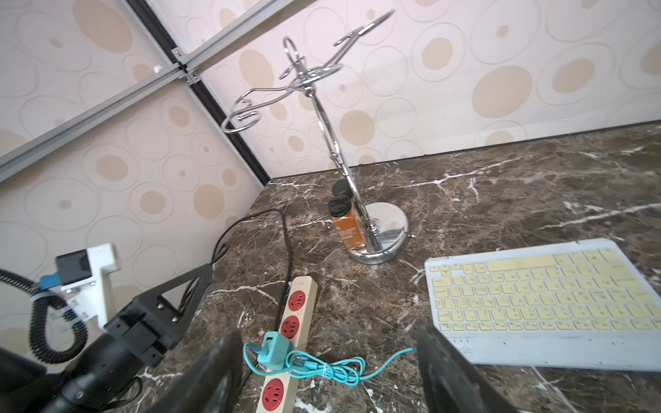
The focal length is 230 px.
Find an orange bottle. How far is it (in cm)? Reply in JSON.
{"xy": [341, 207], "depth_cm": 40.9}
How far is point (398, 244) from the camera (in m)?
0.444
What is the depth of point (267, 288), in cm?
53.1
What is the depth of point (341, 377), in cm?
34.1
